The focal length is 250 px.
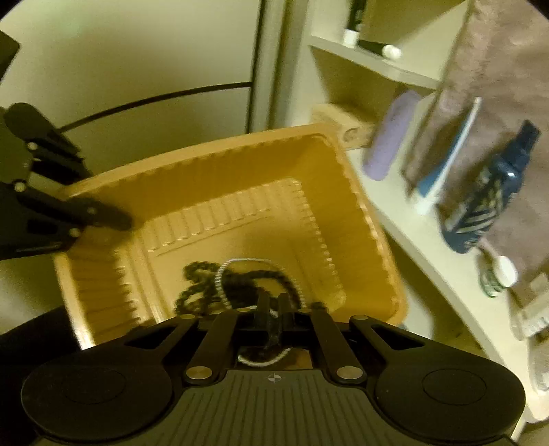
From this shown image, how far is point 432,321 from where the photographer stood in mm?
272

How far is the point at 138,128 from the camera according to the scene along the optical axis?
365 mm

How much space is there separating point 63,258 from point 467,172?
0.355m

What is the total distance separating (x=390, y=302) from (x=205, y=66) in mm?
428

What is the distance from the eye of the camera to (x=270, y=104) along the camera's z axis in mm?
453

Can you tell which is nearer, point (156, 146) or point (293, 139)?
point (293, 139)

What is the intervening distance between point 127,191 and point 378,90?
1.019ft

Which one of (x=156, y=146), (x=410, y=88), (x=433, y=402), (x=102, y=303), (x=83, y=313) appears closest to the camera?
(x=433, y=402)

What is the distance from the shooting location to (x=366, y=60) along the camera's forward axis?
0.178 metres

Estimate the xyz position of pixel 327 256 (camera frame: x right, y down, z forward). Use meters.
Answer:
(0.059, 0.020, 0.272)

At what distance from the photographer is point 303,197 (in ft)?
0.903

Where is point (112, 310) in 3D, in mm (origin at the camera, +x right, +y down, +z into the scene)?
(-124, 57, 164)

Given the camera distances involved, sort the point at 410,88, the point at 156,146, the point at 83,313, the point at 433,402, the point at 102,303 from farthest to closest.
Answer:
the point at 156,146 > the point at 410,88 > the point at 102,303 > the point at 83,313 > the point at 433,402

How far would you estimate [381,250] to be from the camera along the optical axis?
0.226 m

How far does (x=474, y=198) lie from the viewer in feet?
0.591

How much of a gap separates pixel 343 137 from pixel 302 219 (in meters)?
0.112

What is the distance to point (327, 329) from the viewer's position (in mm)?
80

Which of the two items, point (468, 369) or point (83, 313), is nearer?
point (468, 369)

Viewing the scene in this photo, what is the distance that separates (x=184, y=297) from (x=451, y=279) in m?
0.244

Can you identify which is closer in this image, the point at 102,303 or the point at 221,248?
the point at 102,303

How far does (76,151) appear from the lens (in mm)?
151

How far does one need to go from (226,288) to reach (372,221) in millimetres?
148

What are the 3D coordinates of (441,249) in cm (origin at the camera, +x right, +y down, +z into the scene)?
(16.7, 1.2, 21.4)
